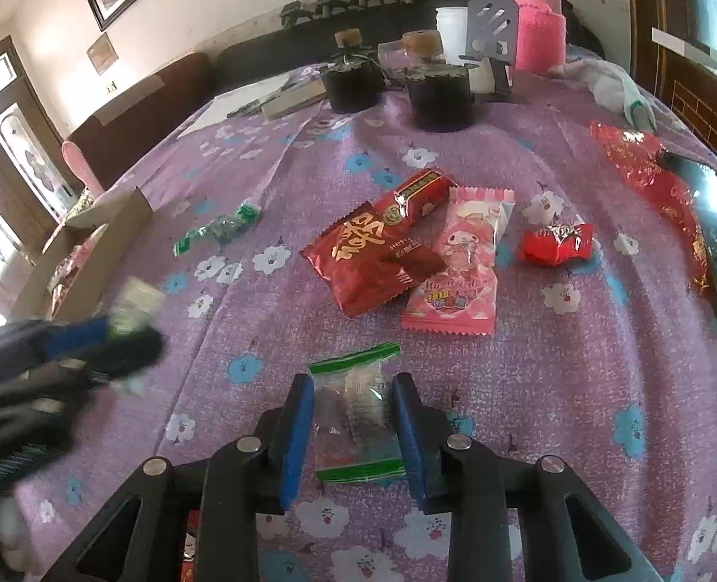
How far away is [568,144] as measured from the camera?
19.6cm

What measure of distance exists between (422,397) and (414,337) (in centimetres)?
2.8

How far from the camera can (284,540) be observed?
0.094 metres

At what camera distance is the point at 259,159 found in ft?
0.948

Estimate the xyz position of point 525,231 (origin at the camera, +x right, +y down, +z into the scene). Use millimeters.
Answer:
(94, -34, 159)

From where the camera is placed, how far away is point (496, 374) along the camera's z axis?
119 mm

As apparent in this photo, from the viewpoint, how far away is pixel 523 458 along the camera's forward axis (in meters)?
0.095

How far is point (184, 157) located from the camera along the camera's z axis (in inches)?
15.19

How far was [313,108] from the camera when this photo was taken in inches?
14.36

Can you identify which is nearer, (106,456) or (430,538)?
(430,538)

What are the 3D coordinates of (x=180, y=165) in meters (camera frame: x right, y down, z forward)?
(-0.242, -0.174, 0.365)

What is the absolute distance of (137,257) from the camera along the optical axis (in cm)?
24.5

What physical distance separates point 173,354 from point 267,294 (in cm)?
6.9

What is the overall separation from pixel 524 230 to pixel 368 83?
258 millimetres

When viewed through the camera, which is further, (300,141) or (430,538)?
(300,141)

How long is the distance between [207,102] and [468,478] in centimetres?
193.1

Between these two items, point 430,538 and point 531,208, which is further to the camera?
point 531,208

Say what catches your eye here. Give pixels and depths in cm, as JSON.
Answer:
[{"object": "glossy red packet", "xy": [373, 260], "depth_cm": 14.9}]
